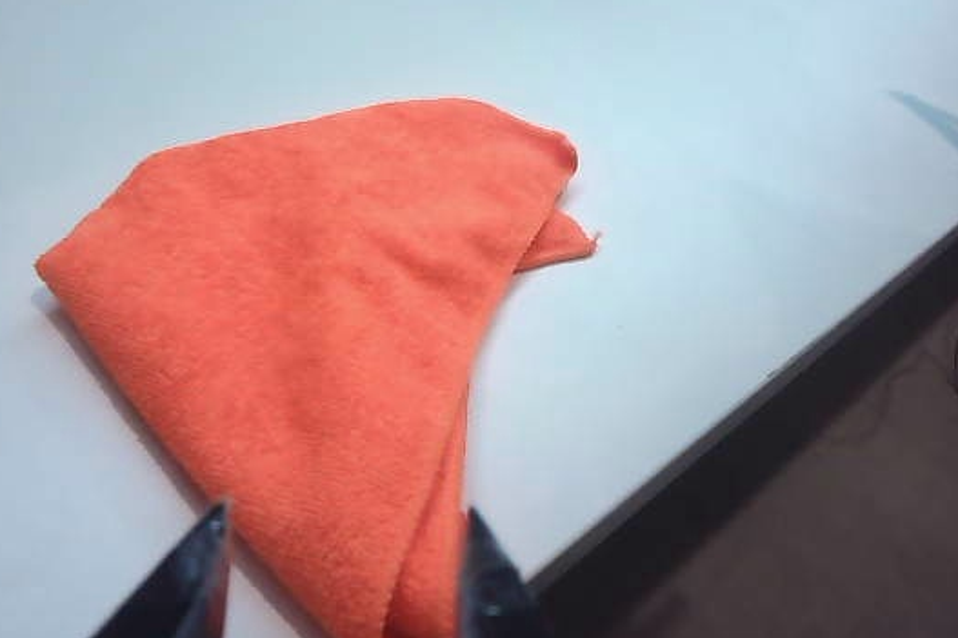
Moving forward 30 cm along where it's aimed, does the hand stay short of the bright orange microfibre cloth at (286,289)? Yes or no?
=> No.
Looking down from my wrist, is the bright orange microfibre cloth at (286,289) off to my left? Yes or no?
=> Yes.
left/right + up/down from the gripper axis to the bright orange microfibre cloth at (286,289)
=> 3.9 cm to the left, 7.8 cm down.
